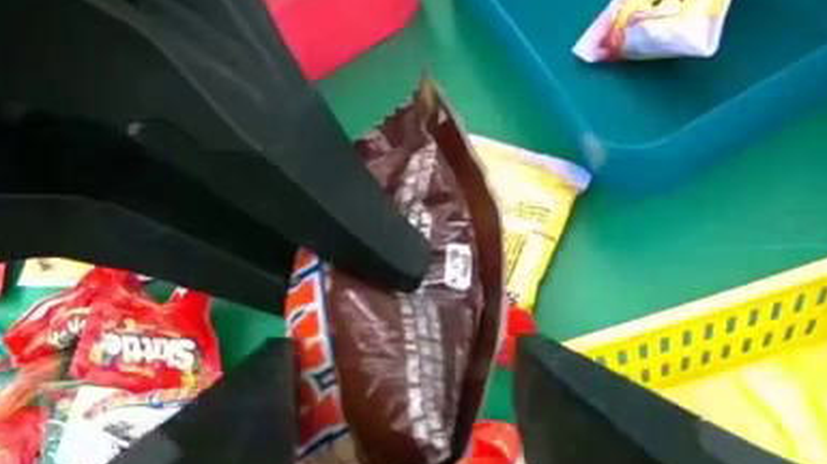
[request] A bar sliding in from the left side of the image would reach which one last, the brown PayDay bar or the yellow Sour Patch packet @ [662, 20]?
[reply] the yellow Sour Patch packet
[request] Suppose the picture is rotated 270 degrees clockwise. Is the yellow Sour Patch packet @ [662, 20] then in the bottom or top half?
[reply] top
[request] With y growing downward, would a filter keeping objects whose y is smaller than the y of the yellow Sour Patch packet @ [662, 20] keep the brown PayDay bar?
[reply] no
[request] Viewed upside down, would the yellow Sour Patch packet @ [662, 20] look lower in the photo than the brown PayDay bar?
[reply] yes
